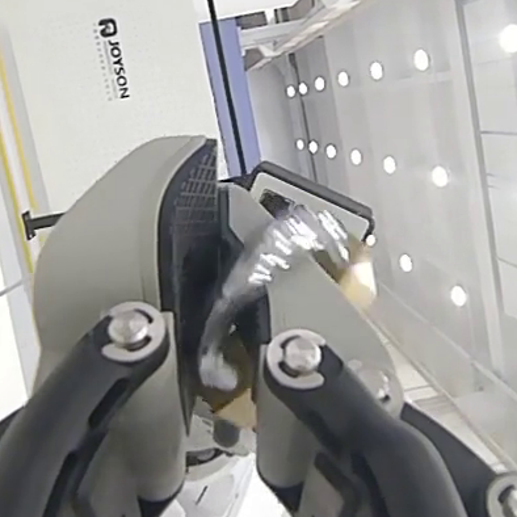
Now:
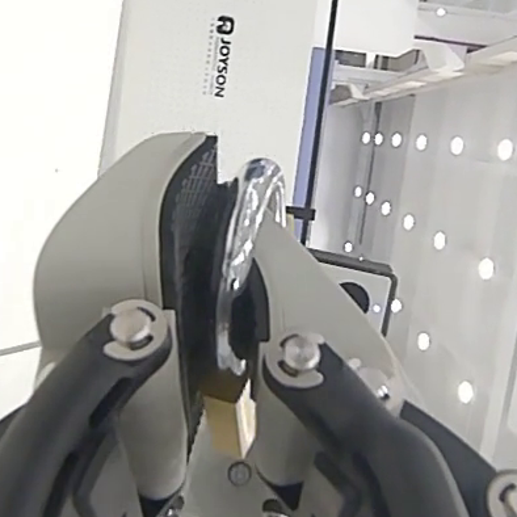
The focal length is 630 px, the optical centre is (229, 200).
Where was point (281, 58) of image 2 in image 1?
[174, 42]
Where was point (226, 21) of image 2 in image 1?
[108, 23]
